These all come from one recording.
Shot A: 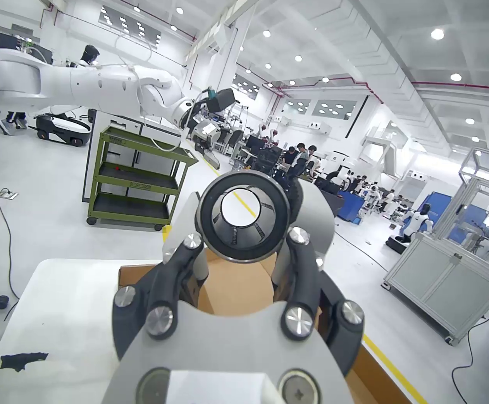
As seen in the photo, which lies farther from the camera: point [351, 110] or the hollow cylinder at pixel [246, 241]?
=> Farther: point [351, 110]
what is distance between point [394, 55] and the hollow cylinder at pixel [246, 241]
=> It comes to 5.6 meters.
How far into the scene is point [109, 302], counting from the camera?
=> About 0.5 meters from the camera.
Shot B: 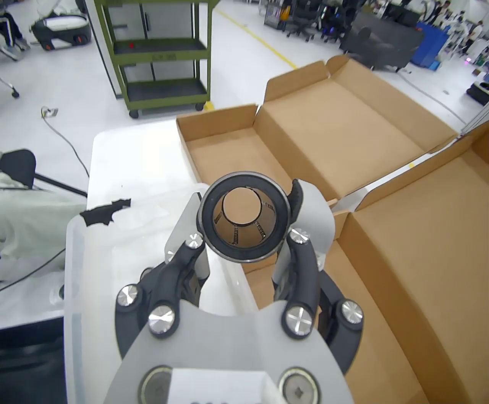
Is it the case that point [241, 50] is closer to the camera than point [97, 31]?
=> No.
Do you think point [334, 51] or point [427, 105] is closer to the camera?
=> It looks like point [427, 105] is nearer.
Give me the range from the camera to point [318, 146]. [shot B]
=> I'd estimate 0.4 meters.
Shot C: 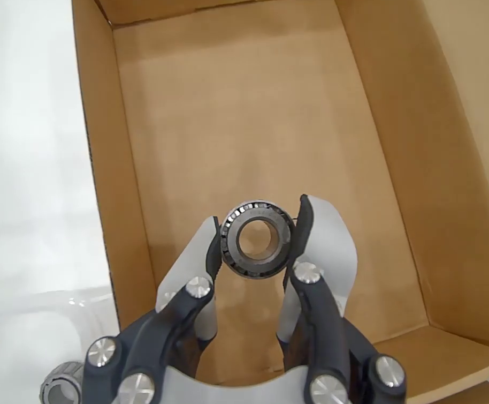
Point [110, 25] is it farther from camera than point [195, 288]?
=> Yes.
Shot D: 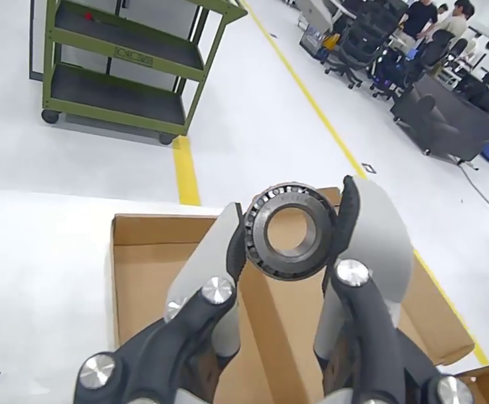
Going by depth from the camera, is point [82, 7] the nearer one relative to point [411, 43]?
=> Yes.
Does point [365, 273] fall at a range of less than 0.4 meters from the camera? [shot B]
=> Yes.
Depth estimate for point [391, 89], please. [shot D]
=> Looks like 3.6 meters.
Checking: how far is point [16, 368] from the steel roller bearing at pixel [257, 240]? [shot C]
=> Roughly 0.2 meters in a straight line.
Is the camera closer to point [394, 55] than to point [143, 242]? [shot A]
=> No.
